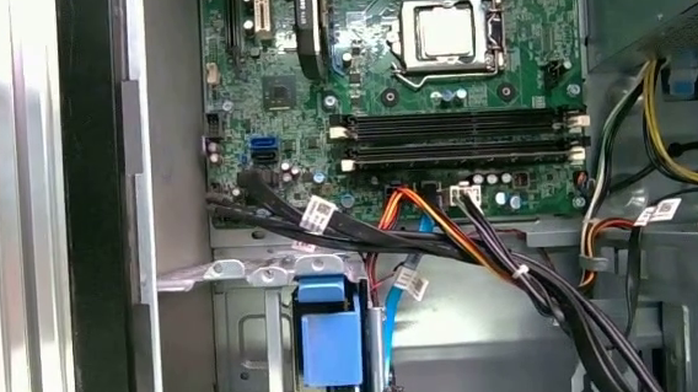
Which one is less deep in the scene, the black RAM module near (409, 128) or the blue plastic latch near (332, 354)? The blue plastic latch.
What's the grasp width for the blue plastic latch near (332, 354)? 0.021m.
